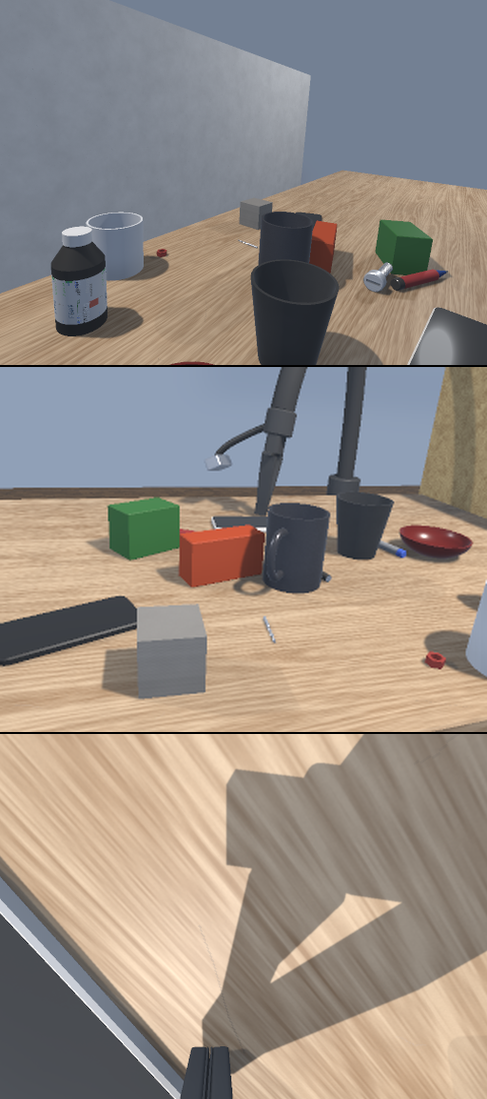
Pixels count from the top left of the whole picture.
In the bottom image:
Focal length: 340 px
What's the range from the camera to pixel 312,834?
Approximately 80 millimetres

Say the depth of the phone near 18,995.
Approximately 108 millimetres

Give the depth of pixel 255,995 relative to the camera.
Approximately 105 millimetres

What is the Euclidean distance between pixel 51,1097 and the phone near 18,995?
Approximately 52 millimetres

What distance separates pixel 361,863 from the camera?
Approximately 82 millimetres

Distance of pixel 287,761 from the lens?
Approximately 74 millimetres

